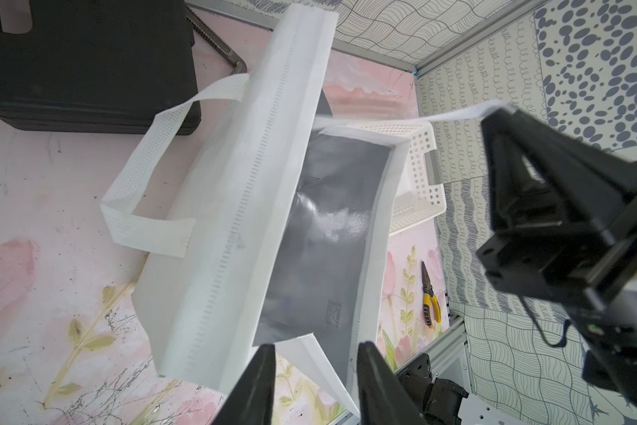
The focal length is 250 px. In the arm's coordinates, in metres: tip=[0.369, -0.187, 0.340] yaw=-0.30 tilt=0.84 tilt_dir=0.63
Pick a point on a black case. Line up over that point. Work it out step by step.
Black case: pixel (98, 68)
Spot straight below the gripper: (192, 286)
Error right in the image ≈ -0.119 m
Error up in the image ≈ 0.225 m
Image right, in the arm's axes = (cos(yaw), sin(yaw)) = (cos(-0.30), sin(-0.30)) = (0.955, -0.296)
Image up, in the arm's axes = (-sin(yaw), cos(yaw)) = (0.296, 0.955)
Move = error right * image right + error up * image up = -0.119 * (0.955, -0.296) + 0.225 * (0.296, 0.955) = (-0.047, 0.250) m
Goal = tip + move = (0.369, -0.187) + (-0.047, 0.250) = (0.322, 0.063) m
Distance to move = sqrt((-0.047)^2 + 0.250^2) = 0.254 m
Lined up before moving (within 0.02 m)? 0.254 >= 0.02, so no
